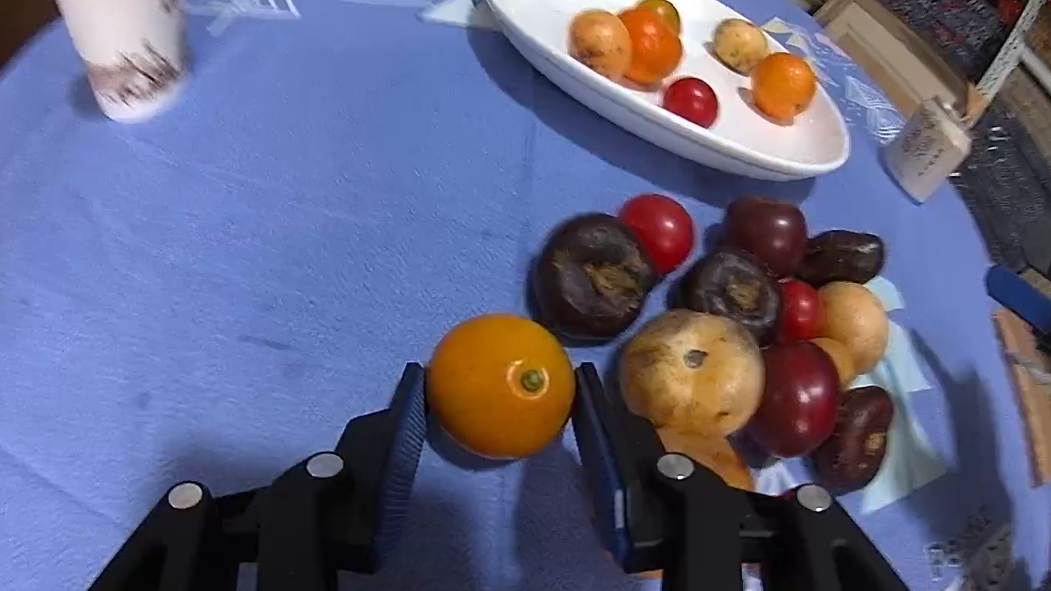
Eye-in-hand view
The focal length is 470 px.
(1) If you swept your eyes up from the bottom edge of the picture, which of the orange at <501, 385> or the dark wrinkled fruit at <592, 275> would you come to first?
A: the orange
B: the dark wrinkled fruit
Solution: A
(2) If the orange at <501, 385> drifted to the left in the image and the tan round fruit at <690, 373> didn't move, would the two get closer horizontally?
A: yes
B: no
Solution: B
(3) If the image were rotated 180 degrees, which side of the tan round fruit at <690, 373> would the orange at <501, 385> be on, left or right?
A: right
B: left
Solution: A
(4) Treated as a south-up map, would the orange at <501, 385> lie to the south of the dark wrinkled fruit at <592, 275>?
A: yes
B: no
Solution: B
